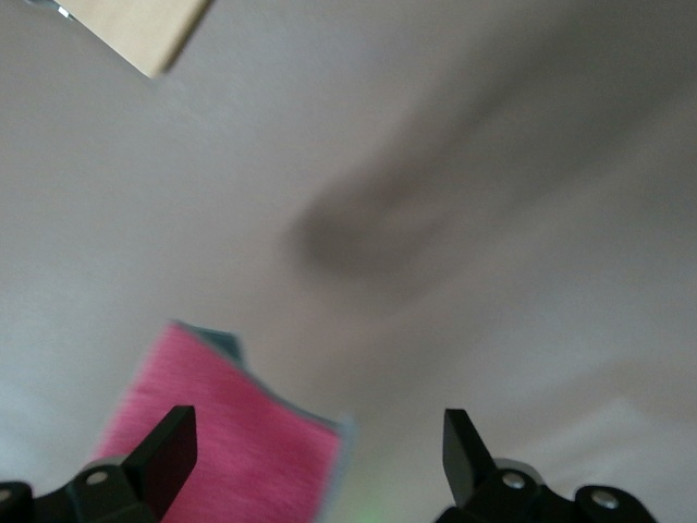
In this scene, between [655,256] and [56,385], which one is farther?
[56,385]

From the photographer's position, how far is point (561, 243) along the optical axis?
35.9cm

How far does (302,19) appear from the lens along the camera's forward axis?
28.5cm

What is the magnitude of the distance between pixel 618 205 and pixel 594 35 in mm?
132

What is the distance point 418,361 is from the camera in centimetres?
43.5

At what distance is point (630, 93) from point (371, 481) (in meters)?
0.50

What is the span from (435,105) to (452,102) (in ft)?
0.04

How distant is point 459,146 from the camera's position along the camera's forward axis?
1.059 ft

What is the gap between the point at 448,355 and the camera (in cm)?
42.9

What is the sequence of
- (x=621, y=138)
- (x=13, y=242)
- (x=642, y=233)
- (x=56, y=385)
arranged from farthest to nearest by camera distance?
(x=56, y=385) > (x=13, y=242) > (x=642, y=233) > (x=621, y=138)

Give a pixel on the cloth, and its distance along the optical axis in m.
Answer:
[219,430], 0.166 m

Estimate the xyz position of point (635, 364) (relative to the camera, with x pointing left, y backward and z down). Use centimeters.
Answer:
(-28.7, -42.2, 10.2)

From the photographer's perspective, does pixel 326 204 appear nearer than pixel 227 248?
Yes

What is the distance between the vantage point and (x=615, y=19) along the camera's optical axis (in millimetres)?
275

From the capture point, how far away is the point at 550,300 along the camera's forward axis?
1.275 ft

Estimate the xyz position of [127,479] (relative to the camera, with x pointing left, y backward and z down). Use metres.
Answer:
(0.056, -0.105, 0.055)

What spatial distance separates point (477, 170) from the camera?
0.33 metres

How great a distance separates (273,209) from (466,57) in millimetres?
188
